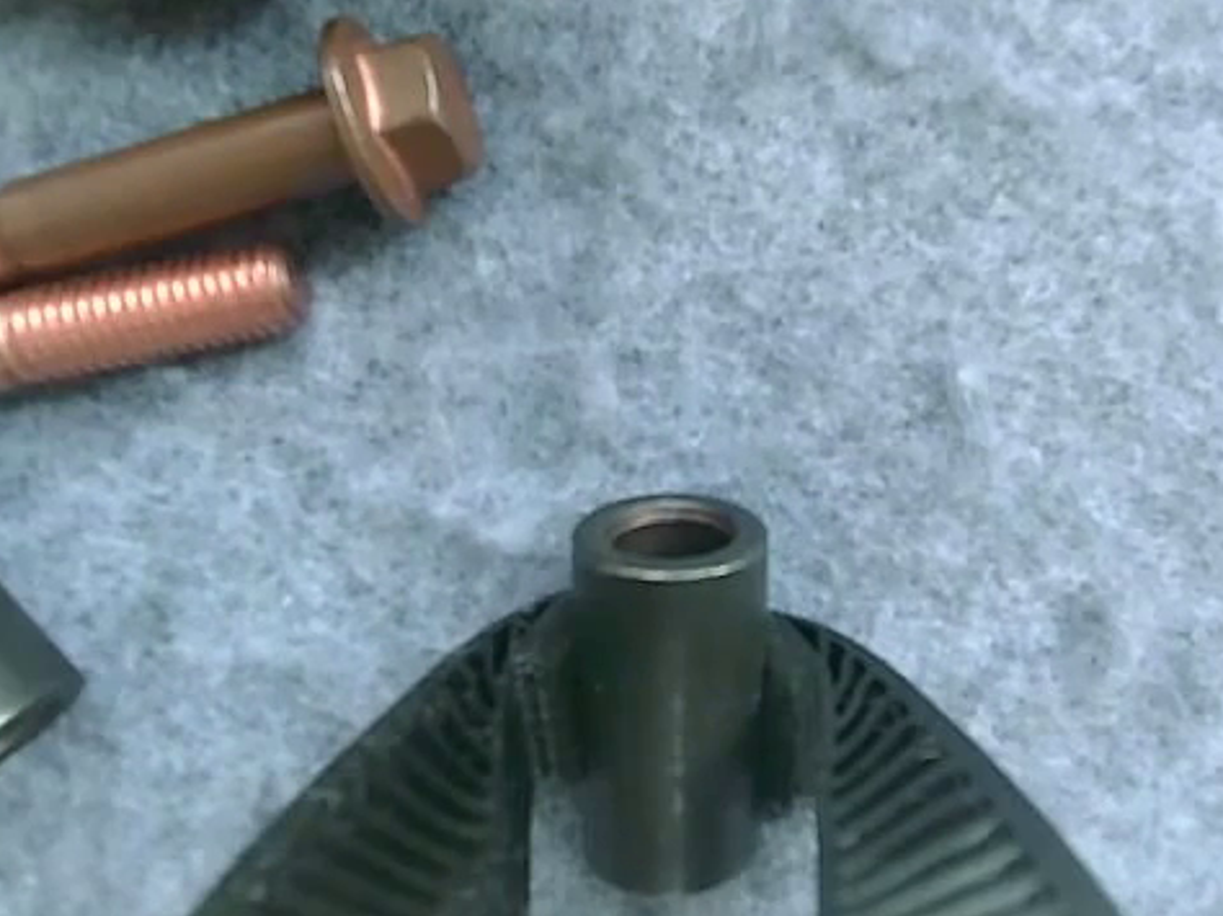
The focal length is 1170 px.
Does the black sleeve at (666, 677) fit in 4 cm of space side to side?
yes
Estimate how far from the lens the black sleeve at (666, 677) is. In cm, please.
10.5 cm
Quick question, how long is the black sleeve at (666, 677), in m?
0.037 m
